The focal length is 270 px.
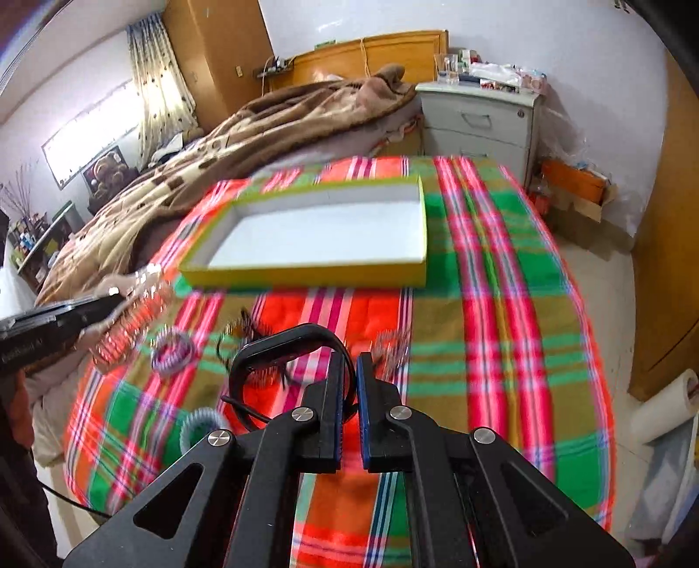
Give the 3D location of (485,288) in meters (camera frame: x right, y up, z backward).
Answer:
(0.121, 0.005, -0.215)

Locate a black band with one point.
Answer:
[280, 345]

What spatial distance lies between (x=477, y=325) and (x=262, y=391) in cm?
17.8

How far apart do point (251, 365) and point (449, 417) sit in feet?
0.420

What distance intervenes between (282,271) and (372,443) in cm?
20.3

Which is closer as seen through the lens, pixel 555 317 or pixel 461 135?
pixel 555 317

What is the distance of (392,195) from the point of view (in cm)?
32.0

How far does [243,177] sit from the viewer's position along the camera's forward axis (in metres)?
0.586

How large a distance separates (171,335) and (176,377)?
5.5 centimetres

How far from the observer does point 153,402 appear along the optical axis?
19.8 cm

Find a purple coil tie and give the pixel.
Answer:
(173, 352)

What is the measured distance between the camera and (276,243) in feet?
1.035

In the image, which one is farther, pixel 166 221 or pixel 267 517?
pixel 166 221

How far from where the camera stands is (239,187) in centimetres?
46.5

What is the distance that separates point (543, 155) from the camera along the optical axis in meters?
0.747

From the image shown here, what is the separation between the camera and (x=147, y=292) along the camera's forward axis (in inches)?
5.66

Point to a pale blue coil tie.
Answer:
(205, 422)

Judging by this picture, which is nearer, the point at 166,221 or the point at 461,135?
the point at 166,221

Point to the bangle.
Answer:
[136, 315]

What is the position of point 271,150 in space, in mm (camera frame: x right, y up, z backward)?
(-199, 370, -610)

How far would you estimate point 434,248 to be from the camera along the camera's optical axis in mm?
260
